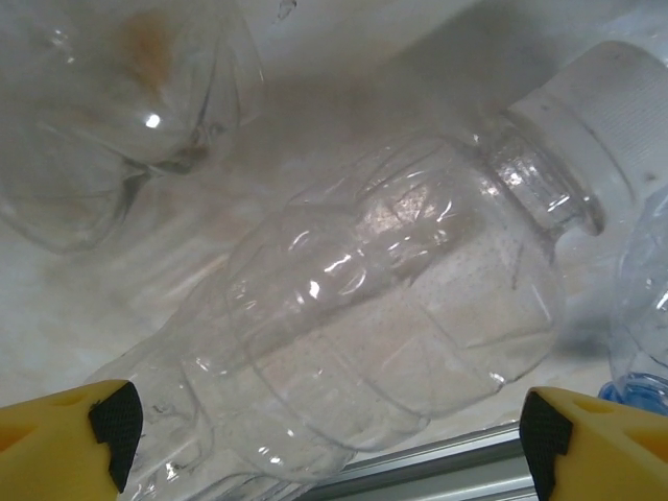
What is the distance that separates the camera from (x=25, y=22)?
10.0 centimetres

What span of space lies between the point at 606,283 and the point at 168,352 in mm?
154

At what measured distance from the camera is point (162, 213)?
12.8cm

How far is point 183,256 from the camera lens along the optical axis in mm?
136

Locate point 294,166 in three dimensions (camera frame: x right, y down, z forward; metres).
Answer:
(-0.009, -0.025, 0.117)

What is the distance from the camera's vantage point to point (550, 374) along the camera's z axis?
15.5 cm

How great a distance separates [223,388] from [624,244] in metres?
0.140

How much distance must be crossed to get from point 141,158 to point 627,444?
129 millimetres

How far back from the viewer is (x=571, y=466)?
0.076m

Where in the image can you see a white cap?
[615,105]

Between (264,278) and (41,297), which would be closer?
(264,278)

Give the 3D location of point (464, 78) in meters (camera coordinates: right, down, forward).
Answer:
(0.034, -0.043, 0.101)

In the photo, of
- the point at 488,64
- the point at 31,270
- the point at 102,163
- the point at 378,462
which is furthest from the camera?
the point at 378,462

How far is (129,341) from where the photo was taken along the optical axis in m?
0.161

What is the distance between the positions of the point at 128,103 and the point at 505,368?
14.6 centimetres

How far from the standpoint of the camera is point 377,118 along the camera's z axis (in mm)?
108

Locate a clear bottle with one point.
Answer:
(387, 304)

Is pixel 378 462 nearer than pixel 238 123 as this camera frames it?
No

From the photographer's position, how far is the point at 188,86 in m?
0.106
